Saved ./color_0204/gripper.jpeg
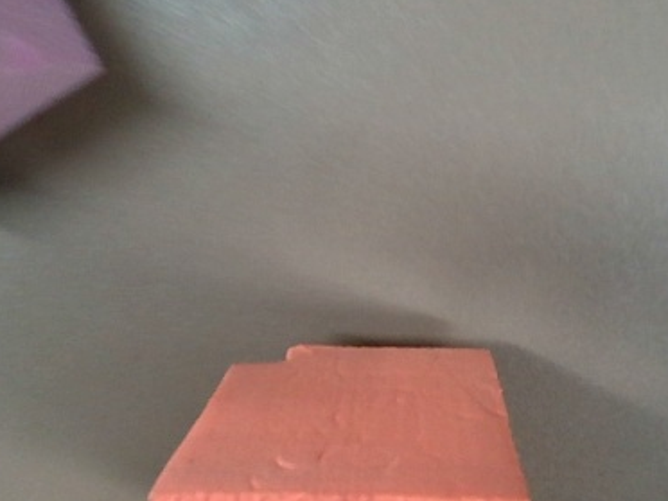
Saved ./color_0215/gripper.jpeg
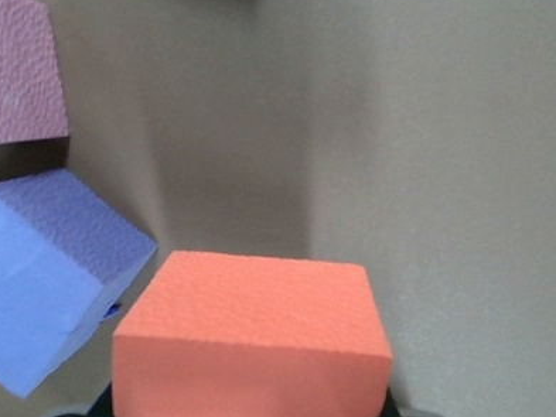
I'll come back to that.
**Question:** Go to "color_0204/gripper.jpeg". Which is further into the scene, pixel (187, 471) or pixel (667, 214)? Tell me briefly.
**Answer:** Of pixel (187, 471) and pixel (667, 214), the one sitting further away is pixel (667, 214).

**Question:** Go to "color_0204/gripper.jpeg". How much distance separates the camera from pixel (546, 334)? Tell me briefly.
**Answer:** In camera coordinates, pixel (546, 334) has a depth of 177 mm.

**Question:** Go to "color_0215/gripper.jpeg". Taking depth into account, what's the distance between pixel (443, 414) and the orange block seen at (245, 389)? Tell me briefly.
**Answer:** distance from pixel (443, 414) to the orange block seen at (245, 389) is roughly 179 mm

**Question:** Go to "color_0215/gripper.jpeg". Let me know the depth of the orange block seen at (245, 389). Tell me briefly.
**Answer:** The distance from the camera to the orange block seen at (245, 389) is 117 mm.

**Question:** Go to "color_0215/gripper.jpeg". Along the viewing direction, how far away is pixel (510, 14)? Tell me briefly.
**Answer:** The camera is separated from pixel (510, 14) by 228 mm.

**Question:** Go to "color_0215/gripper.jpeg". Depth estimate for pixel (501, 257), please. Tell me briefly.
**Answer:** In camera coordinates, pixel (501, 257) has a depth of 246 mm.

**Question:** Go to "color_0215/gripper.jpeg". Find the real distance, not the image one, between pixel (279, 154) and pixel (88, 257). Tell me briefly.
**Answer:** Pixel (279, 154) and pixel (88, 257) are 93 mm apart.

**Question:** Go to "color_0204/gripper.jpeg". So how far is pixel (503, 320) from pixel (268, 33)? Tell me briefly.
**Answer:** The straight-line distance between pixel (503, 320) and pixel (268, 33) is 94 mm.

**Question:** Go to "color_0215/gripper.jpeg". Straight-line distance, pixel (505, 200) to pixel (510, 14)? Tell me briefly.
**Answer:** As the crow flies, pixel (505, 200) to pixel (510, 14) is 80 mm.

